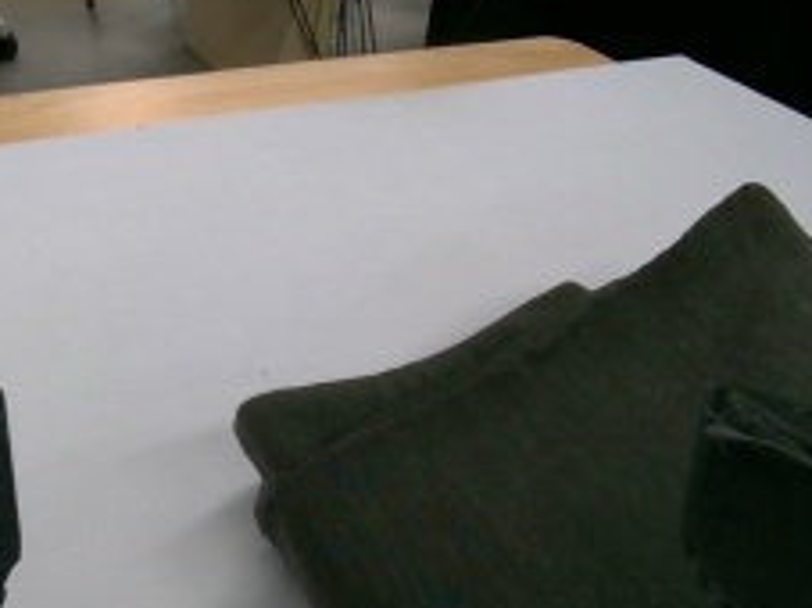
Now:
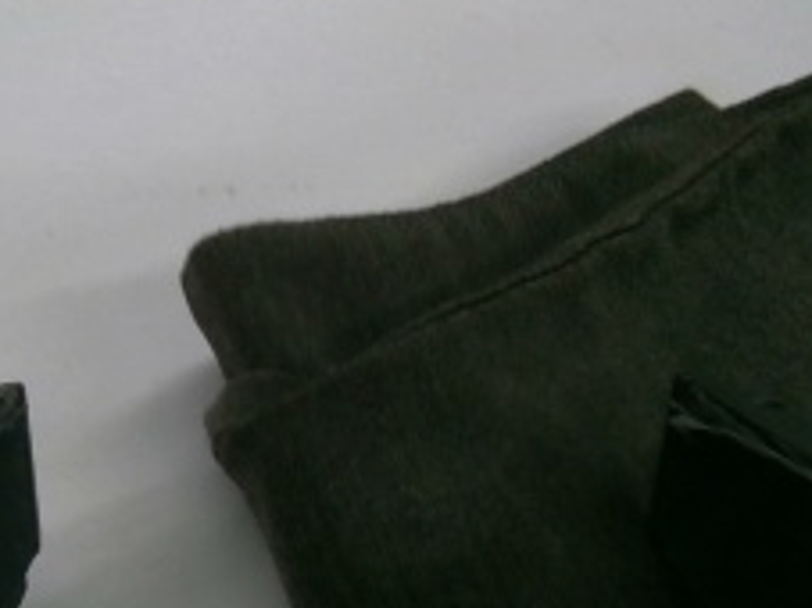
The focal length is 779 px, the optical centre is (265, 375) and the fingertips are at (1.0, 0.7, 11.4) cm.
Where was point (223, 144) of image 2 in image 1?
[256, 342]
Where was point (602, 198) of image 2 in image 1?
[489, 352]
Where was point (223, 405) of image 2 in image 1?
[261, 495]
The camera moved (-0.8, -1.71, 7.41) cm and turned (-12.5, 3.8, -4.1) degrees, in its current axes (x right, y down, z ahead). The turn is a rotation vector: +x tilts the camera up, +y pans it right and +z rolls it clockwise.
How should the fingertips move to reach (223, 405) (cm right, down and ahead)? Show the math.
Match in image 1: (261, 495)
Lens distortion: small
Corrected for the turn = (261, 495) rotated by (12.5, -3.8, 4.1) degrees = (207, 322)
Shift in y = 322 - 405 = -83 px
Pixels from centre = 322 - 375 = -53 px
Depth = (focal length · move down - pixels from centre · move ahead) / shift = (779 · (-1.71) - (-53) · 7.41) / (-83) = (-1332.09 - (-392.73)) / (-83) = -939.36 / (-83) = 11.3 cm
Right of the camera = (x - centre x) · depth / focal length = (223 - 265) · 11.3 / 779 = -0.6 cm
Down from the camera = (y - centre y) · depth / focal length = (405 - 375) · 11.3 / 779 = 0.4 cm
From the fingertips = (right, down, depth) - fingertips = (-0.6, 0.4, 11.3) - (1.0, 0.7, 11.4) = (-1.6, -0.3, -0.1) cm
If I closed now, would that point be between the fingertips? yes
